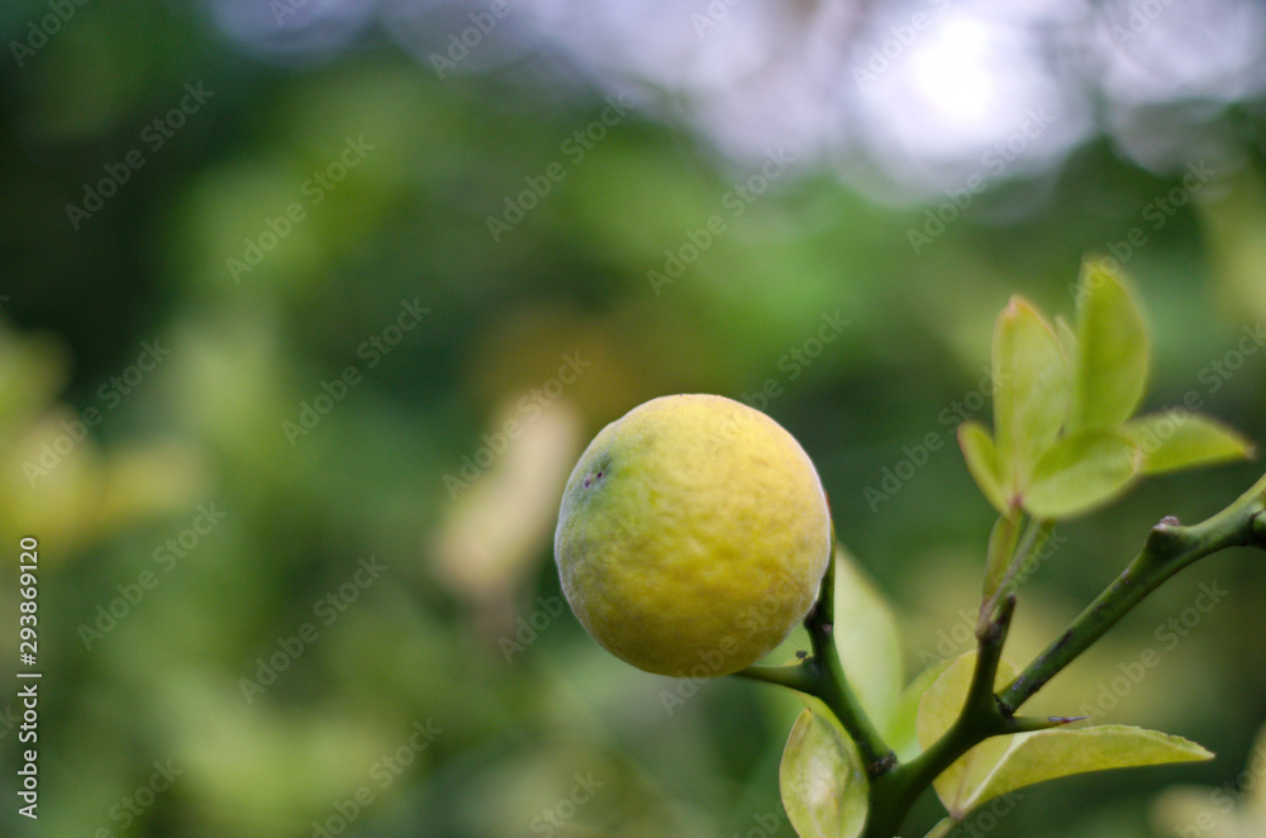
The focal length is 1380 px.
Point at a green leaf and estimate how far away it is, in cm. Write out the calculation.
Position in the image: (1032, 748)
Opposite edges: (921, 738), (1207, 758)
Size in pixels = √((1207 − 921)² + (758 − 738)²) = 287 px
Physical size ≈ 4.0 cm
Depth = focal length × physical size / size in pixels = 1380 × 4.0 / 287 = 19.2 cm
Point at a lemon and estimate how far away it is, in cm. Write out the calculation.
Position in the image: (691, 537)
Opposite edges: (648, 671), (734, 403)
Size in pixels = √((734 − 648)² + (671 − 403)²) = 281 px
Physical size ≈ 3.9 cm
Depth = focal length × physical size / size in pixels = 1380 × 3.9 / 281 = 19.2 cm
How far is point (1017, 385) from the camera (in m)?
0.191
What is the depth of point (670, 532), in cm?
18.8
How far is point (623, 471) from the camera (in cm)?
19.6
